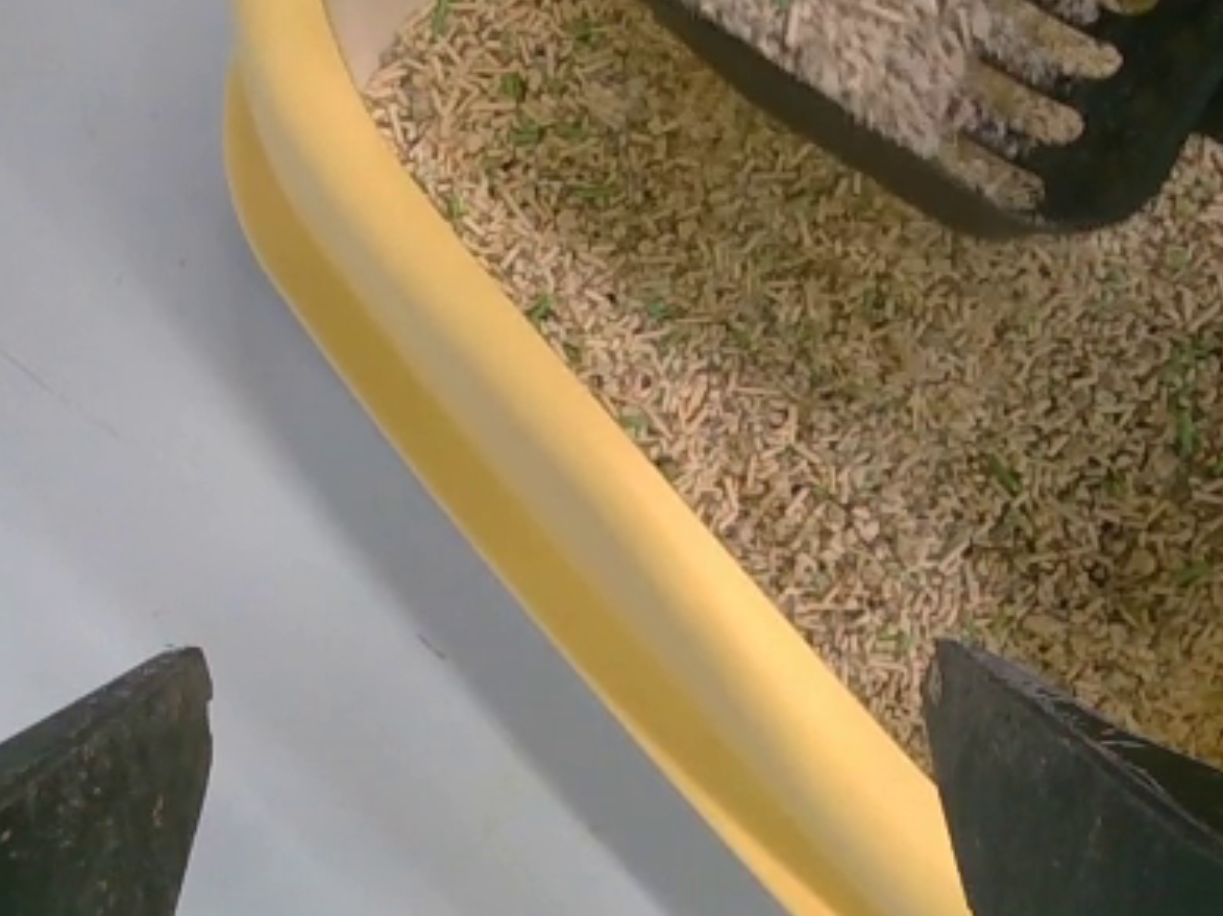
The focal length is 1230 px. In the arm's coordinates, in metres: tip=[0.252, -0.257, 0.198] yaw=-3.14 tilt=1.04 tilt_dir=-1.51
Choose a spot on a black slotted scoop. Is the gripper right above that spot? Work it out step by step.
Black slotted scoop: pixel (1212, 67)
Going straight down, the gripper lands at: (624, 696)
Error right in the picture ≈ 0.106 m
Error up in the picture ≈ 0.106 m
Picture right, in the arm's axes = (cos(yaw), sin(yaw)) = (cos(-3.14), sin(-3.14)) = (-1.000, -0.002)
Picture up, in the arm's axes = (-sin(yaw), cos(yaw)) = (0.002, -1.000)
Move = error right * picture right + error up * picture up = 0.106 * (-1.000, -0.002) + 0.106 * (0.002, -1.000) = (-0.106, -0.106) m
New position = tip + move = (0.252, -0.257) + (-0.106, -0.106) = (0.146, -0.363) m
Length of the move = sqrt((-0.106)^2 + (-0.106)^2) = 0.150 m
Lined up (within 0.02 m)? 0.150 >= 0.02, so no
